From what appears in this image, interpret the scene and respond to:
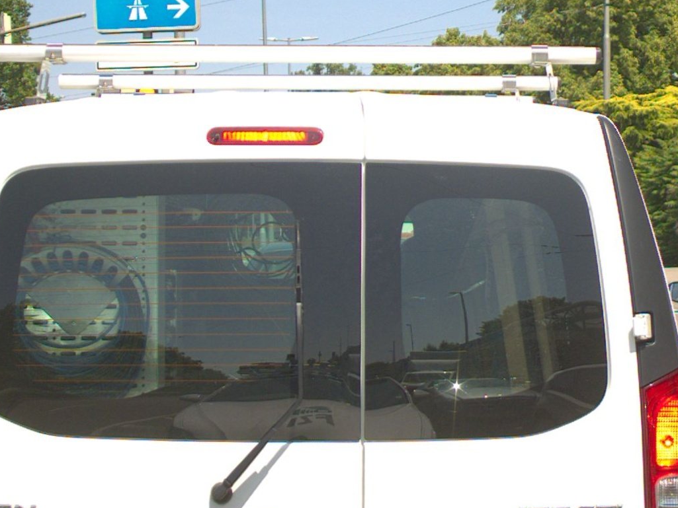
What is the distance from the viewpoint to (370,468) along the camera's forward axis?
438cm

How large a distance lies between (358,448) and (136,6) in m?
22.3

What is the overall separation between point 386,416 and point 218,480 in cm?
35

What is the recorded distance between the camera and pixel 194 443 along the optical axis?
4383 millimetres

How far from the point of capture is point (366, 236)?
4443 millimetres

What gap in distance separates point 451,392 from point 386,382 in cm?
26

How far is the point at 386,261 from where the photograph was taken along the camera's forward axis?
172 inches

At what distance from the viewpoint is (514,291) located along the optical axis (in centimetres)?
482

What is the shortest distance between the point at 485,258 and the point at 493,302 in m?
0.22

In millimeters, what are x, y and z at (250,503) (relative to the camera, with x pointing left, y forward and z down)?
(168, 4316, 473)

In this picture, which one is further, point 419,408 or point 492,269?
point 492,269

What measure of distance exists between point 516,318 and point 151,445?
0.88 m

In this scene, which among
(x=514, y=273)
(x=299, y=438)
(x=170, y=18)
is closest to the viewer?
(x=299, y=438)

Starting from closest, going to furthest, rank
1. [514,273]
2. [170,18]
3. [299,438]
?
[299,438] → [514,273] → [170,18]

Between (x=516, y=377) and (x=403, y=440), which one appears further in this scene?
(x=516, y=377)

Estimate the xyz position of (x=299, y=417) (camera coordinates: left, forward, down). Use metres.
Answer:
(0.08, 4.41, 0.32)

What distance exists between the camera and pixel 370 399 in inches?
172

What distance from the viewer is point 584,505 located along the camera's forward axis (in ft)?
14.5

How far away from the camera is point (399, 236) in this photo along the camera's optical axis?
176 inches

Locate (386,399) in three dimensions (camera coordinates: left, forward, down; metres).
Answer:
(-0.09, 4.40, 0.28)

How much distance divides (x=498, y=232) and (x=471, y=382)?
1.48ft

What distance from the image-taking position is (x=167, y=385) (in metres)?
4.44
